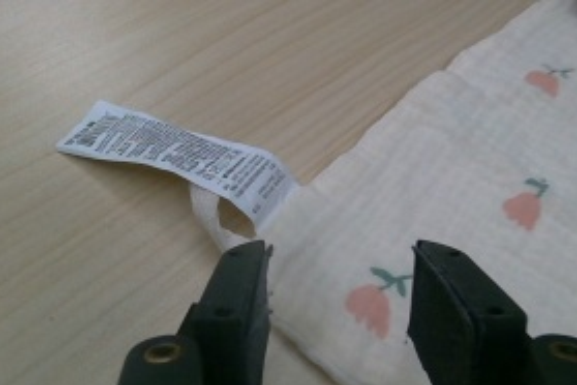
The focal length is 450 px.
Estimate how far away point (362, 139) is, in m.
0.19
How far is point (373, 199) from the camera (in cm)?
17.4
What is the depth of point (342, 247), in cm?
16.2
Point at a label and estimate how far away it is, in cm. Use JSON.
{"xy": [178, 156], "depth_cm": 16.6}
